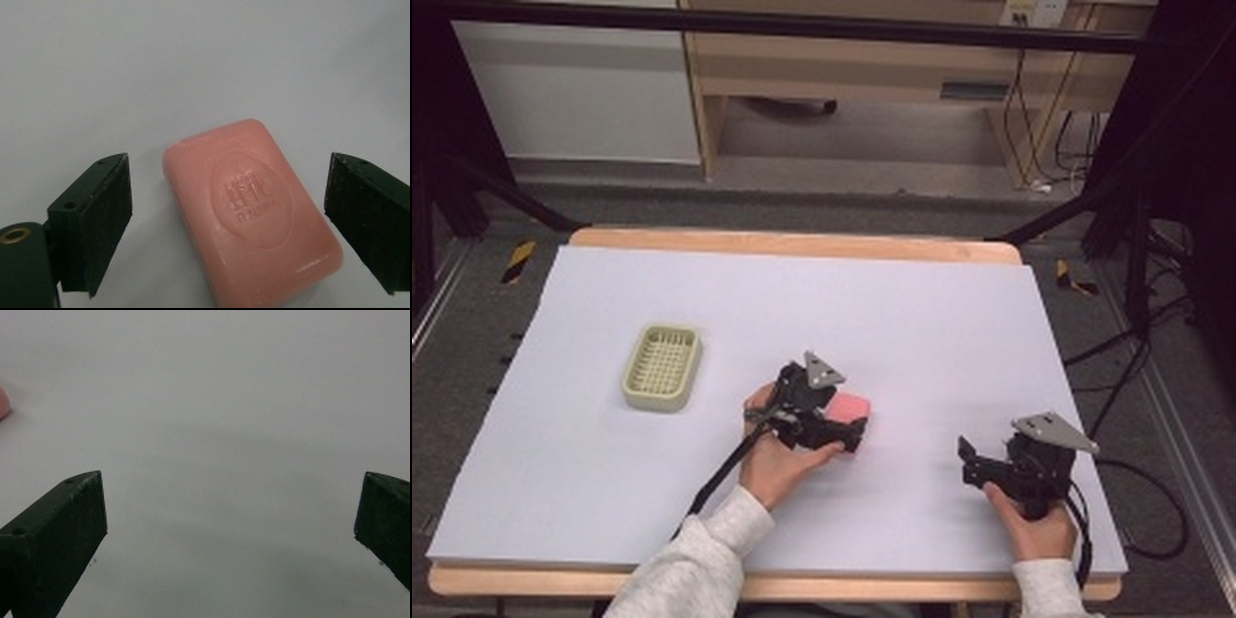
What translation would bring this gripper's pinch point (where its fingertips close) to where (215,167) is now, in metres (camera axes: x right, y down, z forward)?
(-0.003, -0.002, 0.008)

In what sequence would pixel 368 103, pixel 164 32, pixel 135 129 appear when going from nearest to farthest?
pixel 135 129
pixel 368 103
pixel 164 32

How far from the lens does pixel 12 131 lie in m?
0.15

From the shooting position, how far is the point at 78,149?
151 millimetres

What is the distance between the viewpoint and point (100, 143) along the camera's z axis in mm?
154

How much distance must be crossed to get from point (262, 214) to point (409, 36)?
0.21m

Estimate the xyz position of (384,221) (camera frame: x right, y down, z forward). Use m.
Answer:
(0.047, 0.018, 0.073)

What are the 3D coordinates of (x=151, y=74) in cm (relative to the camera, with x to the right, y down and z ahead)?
(-3.5, -5.2, 18.1)

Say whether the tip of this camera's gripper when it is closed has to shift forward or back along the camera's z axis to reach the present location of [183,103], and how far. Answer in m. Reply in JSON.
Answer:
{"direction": "forward", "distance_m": 0.058}

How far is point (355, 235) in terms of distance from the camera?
0.08m

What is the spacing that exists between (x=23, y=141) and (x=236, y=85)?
0.427 ft

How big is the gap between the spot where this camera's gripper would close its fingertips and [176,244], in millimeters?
44

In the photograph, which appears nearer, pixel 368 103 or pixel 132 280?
pixel 132 280

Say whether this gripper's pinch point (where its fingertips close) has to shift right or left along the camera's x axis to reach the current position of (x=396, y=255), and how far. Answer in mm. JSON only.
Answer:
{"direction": "right", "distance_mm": 40}

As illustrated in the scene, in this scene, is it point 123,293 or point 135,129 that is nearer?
point 123,293

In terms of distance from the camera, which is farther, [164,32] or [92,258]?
[164,32]

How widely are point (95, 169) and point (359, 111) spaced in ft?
0.54

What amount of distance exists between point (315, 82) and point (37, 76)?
0.596 ft

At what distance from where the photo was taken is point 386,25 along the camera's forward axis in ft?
0.73

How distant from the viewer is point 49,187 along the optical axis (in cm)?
14.0

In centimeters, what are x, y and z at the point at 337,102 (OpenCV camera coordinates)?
(8.5, -3.3, 18.0)

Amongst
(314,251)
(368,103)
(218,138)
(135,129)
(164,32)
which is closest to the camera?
(314,251)

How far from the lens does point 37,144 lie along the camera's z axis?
0.15 metres

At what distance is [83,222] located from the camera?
0.214ft

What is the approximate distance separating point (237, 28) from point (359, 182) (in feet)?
0.54

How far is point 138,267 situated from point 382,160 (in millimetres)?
145

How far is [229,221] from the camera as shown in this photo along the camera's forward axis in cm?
11.1
